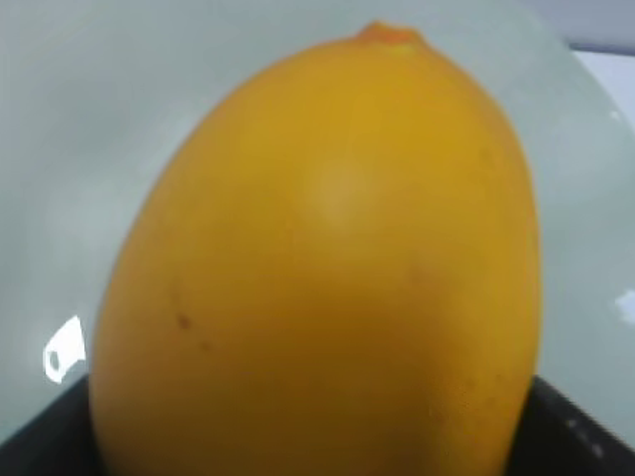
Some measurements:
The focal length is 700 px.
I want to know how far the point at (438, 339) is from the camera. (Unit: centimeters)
About 8.4 cm.
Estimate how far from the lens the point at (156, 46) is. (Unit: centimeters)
Estimated at 18.1 cm.
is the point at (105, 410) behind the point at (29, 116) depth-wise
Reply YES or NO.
NO
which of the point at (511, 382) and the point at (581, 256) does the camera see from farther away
It would be the point at (581, 256).
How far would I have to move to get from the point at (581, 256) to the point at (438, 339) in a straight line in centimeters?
roughly 12.4 cm
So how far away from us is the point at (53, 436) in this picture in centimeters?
It's about 9.3 cm away.
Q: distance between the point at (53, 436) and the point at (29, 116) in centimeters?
10.7 cm
